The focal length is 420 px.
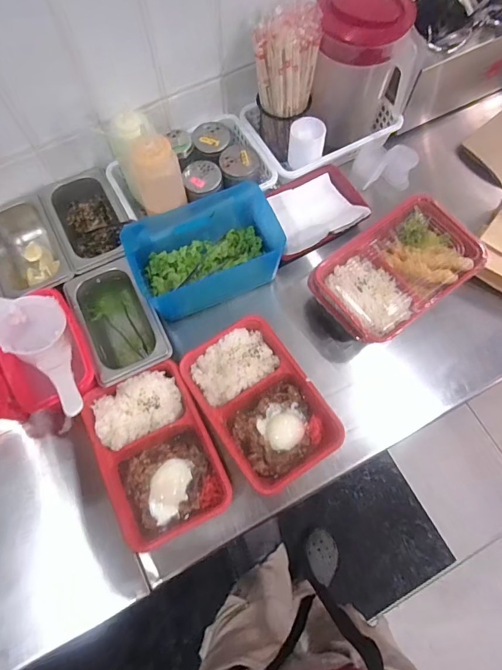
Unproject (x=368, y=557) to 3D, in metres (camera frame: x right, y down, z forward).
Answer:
(0.343, 0.650, 1.232)

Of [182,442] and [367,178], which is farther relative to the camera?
[367,178]

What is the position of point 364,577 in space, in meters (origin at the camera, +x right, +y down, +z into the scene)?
(0.327, 0.702, 1.219)

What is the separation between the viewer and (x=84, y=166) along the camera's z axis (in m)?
0.656

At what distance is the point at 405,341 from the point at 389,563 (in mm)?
891

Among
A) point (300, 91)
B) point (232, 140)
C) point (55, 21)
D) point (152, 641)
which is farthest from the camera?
point (152, 641)

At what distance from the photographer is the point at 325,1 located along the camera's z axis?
1.879ft

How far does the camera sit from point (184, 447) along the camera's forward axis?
0.572 metres

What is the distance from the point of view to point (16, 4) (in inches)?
18.39

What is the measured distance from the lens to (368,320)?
0.554 meters

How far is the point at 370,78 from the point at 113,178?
1.413ft

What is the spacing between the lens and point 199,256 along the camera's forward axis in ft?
2.174

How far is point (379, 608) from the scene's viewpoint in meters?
1.185

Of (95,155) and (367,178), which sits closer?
(95,155)

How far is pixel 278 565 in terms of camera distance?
105.0 centimetres

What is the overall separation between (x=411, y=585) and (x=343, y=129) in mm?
1191

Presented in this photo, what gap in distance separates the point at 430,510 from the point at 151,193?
46.82 inches

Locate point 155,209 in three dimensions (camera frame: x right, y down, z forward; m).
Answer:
(-0.143, -0.188, 0.622)

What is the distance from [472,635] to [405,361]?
934 mm

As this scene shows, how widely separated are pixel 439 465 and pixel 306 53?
46.24 inches

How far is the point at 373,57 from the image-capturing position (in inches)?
22.64

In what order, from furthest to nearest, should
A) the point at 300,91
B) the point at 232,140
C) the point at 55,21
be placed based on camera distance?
1. the point at 232,140
2. the point at 300,91
3. the point at 55,21
